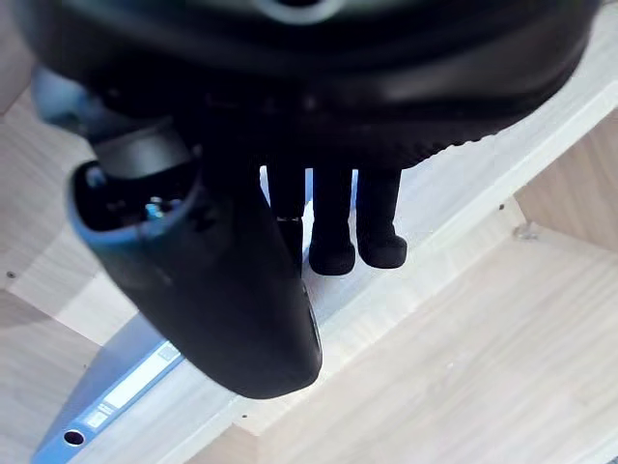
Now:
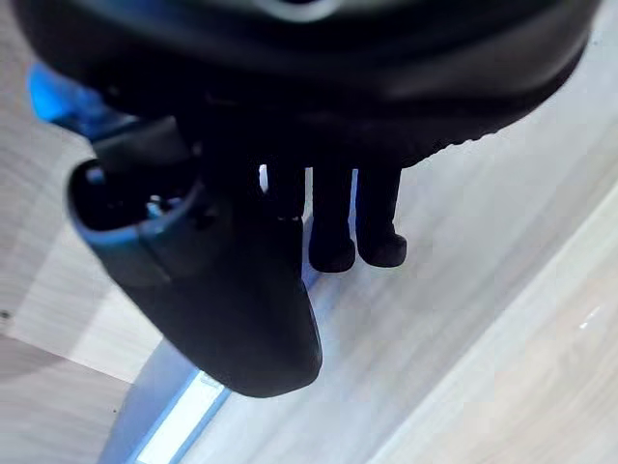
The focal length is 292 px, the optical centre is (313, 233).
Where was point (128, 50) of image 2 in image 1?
on the gripper
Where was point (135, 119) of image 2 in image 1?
on the gripper
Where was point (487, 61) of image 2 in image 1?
on the gripper
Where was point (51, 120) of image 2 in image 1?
on the gripper
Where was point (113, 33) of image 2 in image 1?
on the gripper
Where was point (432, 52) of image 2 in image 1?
on the gripper
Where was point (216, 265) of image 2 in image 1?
on the gripper
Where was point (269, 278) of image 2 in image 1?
on the gripper
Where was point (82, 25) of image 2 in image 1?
on the gripper
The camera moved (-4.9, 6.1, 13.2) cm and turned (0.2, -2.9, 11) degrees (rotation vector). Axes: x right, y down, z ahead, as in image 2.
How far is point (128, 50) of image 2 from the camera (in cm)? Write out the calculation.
Match in image 1: it moves with the camera, so can't triangulate
Estimated depth ≈ 4.0 cm
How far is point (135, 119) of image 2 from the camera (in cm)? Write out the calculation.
Match in image 1: it moves with the camera, so can't triangulate
Estimated depth ≈ 4.6 cm
